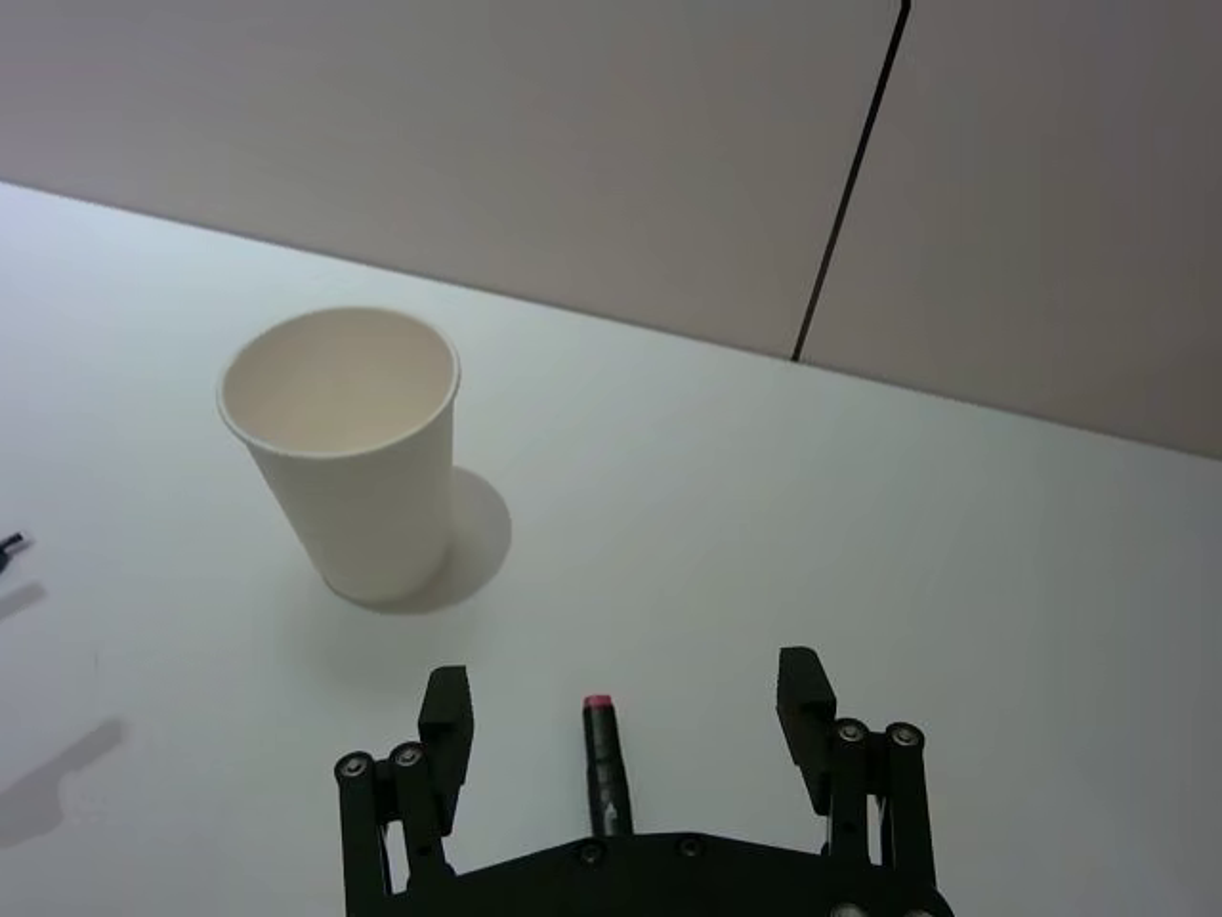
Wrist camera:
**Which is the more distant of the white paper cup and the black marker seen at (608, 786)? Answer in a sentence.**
The white paper cup is more distant.

